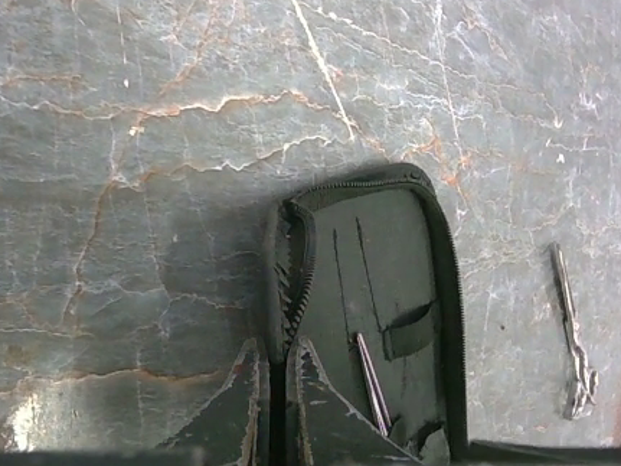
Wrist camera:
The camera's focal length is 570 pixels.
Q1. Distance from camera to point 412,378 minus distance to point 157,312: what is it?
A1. 8.7 cm.

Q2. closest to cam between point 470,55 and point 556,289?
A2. Point 470,55.

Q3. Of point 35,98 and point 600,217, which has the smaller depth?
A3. Point 35,98.

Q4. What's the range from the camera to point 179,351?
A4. 19.2 cm.

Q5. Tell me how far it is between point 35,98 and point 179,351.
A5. 9.1 cm.

